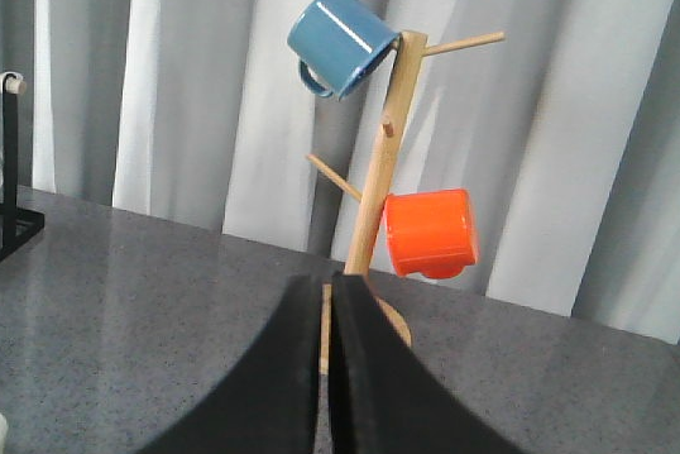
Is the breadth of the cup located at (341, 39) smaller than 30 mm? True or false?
False
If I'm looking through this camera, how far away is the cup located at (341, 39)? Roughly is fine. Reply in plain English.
Roughly 473 mm from the viewpoint.
